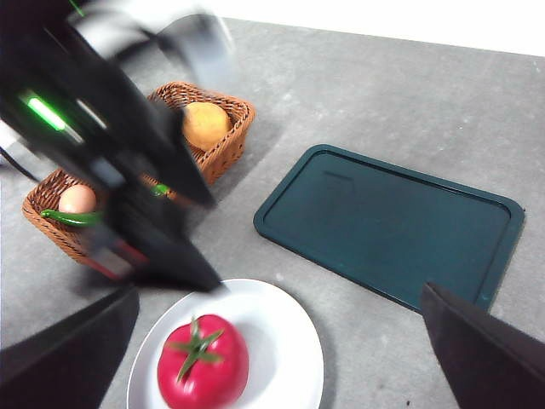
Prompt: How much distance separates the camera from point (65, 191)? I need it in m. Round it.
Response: 0.51

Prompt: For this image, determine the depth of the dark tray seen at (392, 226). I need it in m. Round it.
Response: 0.42

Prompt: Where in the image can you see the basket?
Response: (234, 141)

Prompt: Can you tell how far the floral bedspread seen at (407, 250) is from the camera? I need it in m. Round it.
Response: Not in the image

